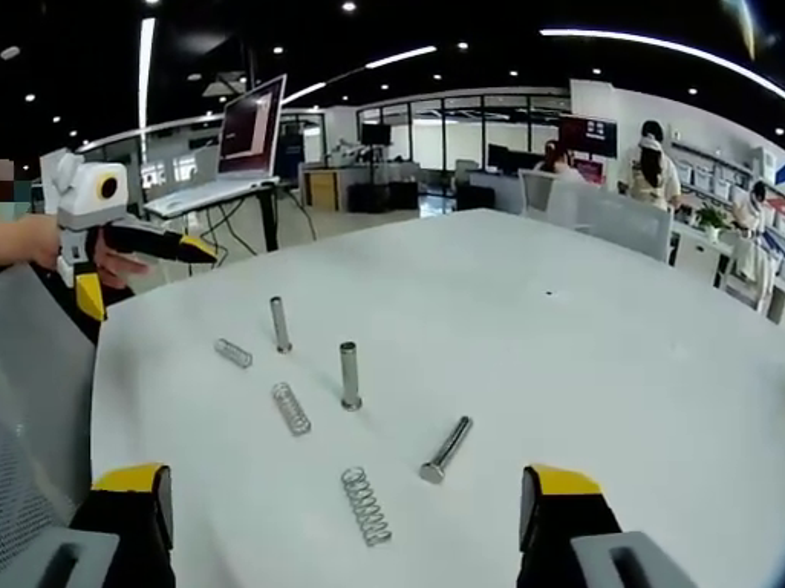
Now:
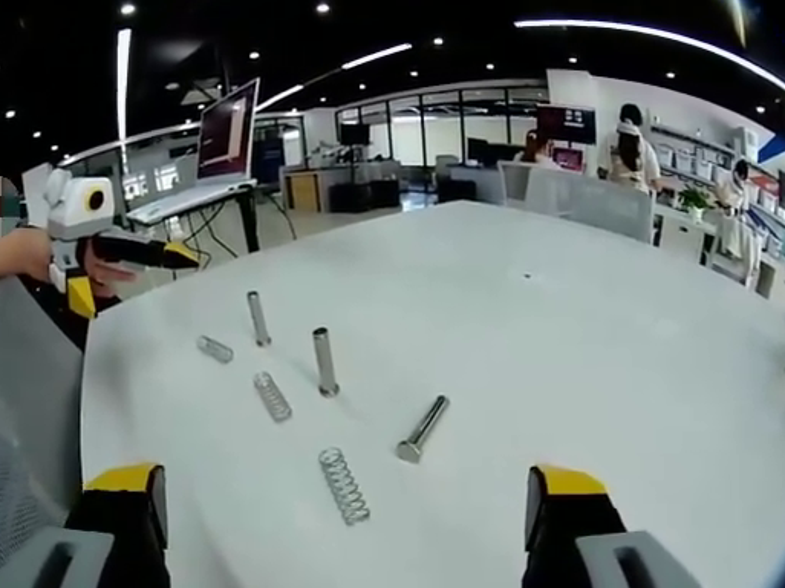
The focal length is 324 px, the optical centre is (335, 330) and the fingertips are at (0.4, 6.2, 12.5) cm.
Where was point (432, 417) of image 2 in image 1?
[456, 438]
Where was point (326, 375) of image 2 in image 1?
[350, 389]
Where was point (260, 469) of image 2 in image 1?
[278, 484]
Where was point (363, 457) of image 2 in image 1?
[386, 476]
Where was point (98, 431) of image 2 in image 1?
[106, 432]
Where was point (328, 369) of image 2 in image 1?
[352, 383]
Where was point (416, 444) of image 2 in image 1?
[440, 466]
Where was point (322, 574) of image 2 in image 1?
out of view
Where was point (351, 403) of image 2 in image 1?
[373, 418]
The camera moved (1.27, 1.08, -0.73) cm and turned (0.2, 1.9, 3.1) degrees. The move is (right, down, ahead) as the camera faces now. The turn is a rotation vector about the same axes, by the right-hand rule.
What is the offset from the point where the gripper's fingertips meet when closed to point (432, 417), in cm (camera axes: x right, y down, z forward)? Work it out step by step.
Same point in image 1: (456, 438)
Lens distortion: too large to triangulate
Depth ~ 21.9 cm
Right of the camera ~ 7.0 cm
Down from the camera ~ 6.2 cm
Offset = (right, down, depth) - fingertips = (7.0, 6.2, 21.9) - (0.4, 6.2, 12.5) = (6.6, 0.0, 9.4) cm
Would closing now pinch that exact spot? no
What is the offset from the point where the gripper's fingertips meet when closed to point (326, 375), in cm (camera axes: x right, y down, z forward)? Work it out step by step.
Same point in image 1: (350, 389)
Lens distortion: small
Corrected for the turn = (350, 389) rotated by (-0.2, -1.9, -3.1) degrees = (342, 389)
Shift in x = 342 - 326 = 16 px
Pixels from centre = 342 - 335 = 7 px
Depth = (focal length * move right - pixels from centre * move ahead) / shift = (324 * 1.27 - 7 * (-0.73)) / 16 = (411.48 - (-5.11)) / 16 = 416.59 / 16 = 26.0 cm
Right of the camera = (x - centre x) * depth / focal length = (326 - 335) * 26.0 / 324 = -0.7 cm
Down from the camera = (y - centre y) * depth / focal length = (375 - 330) * 26.0 / 324 = 3.6 cm
Offset = (right, down, depth) - fingertips = (-0.7, 3.6, 26.0) - (0.4, 6.2, 12.5) = (-1.1, -2.6, 13.5) cm
Would closing now pinch that exact spot? no
